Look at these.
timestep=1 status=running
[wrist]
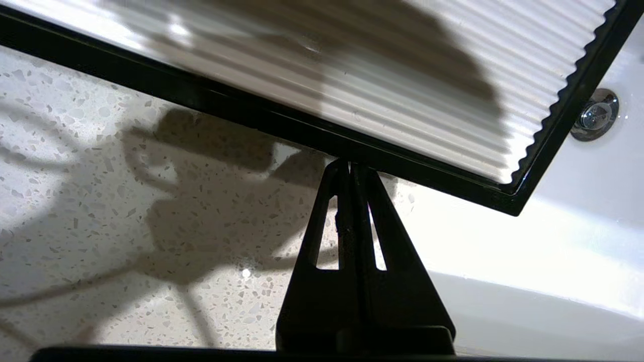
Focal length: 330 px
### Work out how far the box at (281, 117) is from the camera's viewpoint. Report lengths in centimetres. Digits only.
10.4

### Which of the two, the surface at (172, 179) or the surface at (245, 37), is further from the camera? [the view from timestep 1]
surface at (172, 179)

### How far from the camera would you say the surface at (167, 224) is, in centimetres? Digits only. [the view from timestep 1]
18.1

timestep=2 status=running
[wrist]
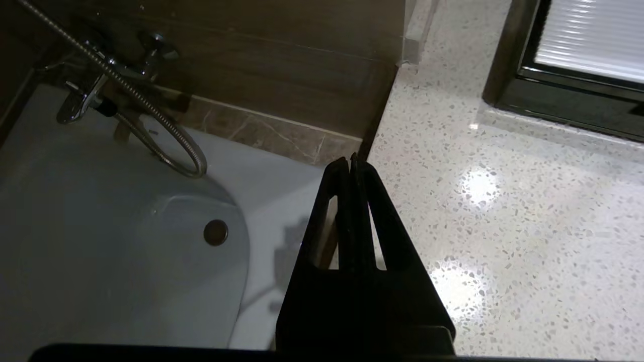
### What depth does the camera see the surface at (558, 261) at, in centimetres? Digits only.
27.3

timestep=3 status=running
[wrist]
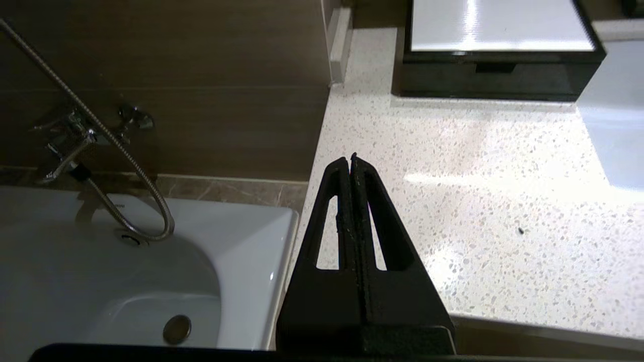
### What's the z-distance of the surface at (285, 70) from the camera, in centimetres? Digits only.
47.2

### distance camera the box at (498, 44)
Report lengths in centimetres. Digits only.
38.0

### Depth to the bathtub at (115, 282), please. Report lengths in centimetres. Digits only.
88.9

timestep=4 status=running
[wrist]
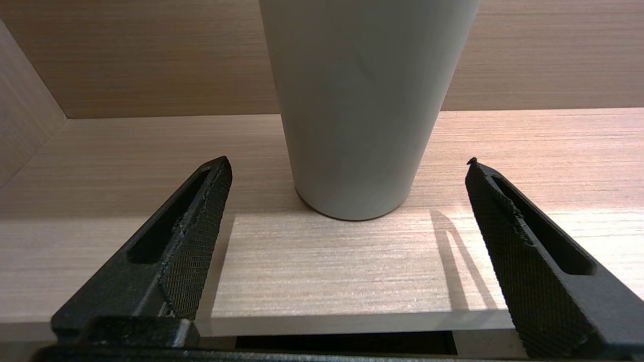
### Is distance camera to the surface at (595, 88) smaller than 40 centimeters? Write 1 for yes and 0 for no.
1

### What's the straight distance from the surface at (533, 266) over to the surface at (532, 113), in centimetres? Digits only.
20.5

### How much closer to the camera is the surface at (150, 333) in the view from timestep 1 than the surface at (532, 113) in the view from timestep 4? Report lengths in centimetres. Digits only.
4.0

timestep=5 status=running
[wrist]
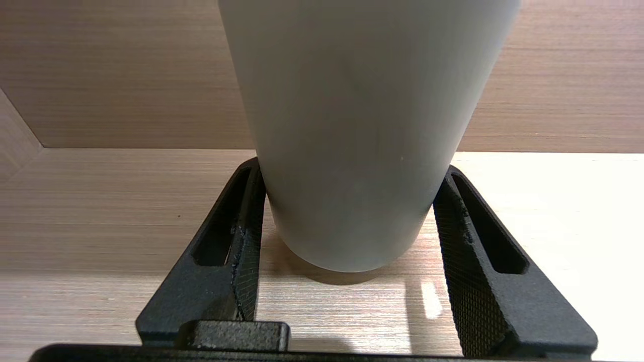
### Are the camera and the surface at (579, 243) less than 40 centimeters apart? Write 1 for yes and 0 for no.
1

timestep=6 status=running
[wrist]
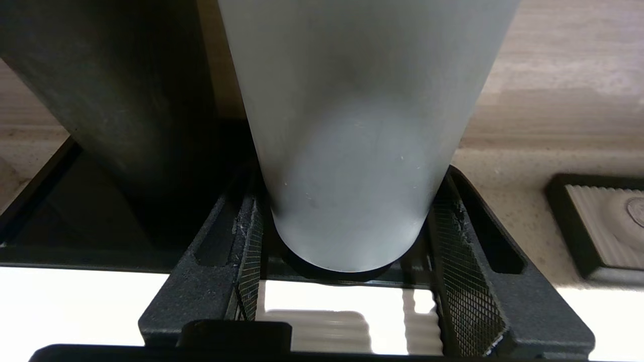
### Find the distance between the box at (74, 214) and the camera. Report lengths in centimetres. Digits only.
16.6

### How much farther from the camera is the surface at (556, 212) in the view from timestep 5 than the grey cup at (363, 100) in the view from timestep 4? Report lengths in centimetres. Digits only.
6.8

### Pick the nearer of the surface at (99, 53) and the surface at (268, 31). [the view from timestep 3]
surface at (268, 31)

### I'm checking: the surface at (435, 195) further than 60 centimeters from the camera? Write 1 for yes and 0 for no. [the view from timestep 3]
0

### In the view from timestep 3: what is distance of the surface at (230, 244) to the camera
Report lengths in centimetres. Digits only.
59.9

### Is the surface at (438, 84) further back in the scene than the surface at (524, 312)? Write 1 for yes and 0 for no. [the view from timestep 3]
1

